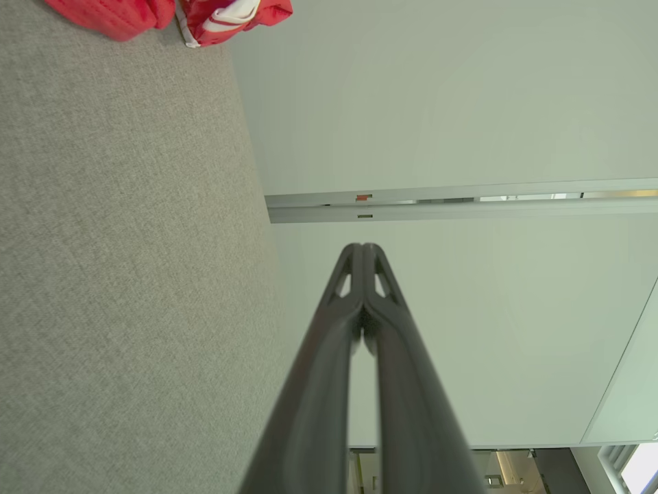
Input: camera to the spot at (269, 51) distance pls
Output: 623 mm
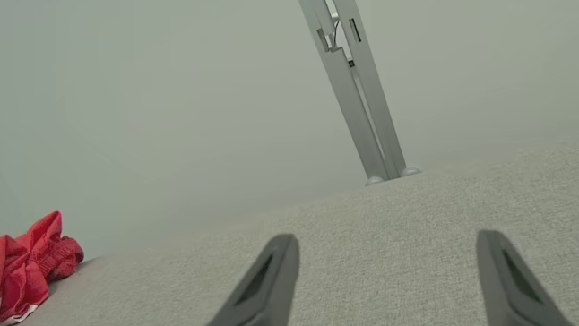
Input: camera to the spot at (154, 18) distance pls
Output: 771 mm
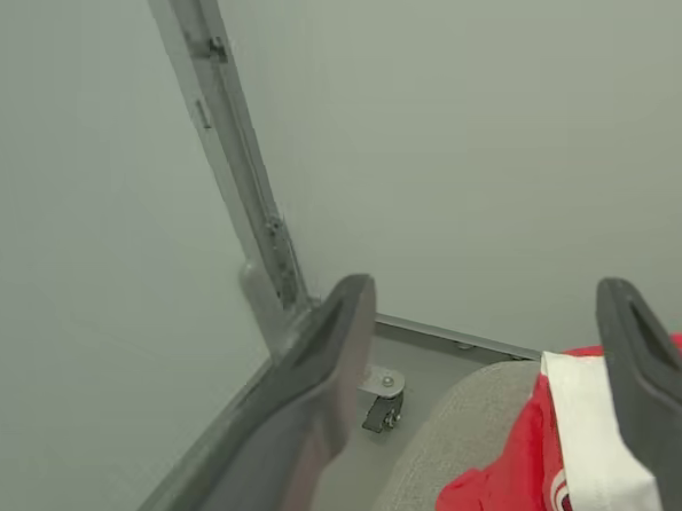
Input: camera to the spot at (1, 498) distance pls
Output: 575 mm
